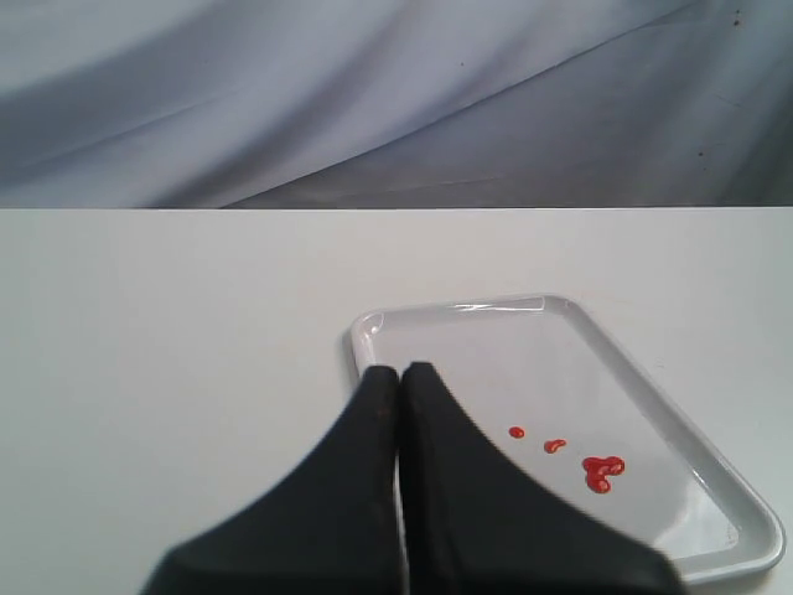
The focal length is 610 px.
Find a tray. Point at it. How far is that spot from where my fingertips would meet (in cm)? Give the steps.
Where the fingertips would meet: at (402, 433), depth ≈ 12.0 cm
Tray: at (527, 365), depth ≈ 43.3 cm
Forward = object depth − fingertip depth = 43.3 − 12.0 = 31.3 cm
Right of the fingertips ≈ 9.3 cm
Down from the fingertips ≈ 3.5 cm
Straight-line distance = √(forward² + right² + down²) = √(31.3² + 9.3² + 3.5²) = 32.8 cm
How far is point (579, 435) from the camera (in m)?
0.37
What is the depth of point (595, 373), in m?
0.43
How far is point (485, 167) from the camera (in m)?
1.18
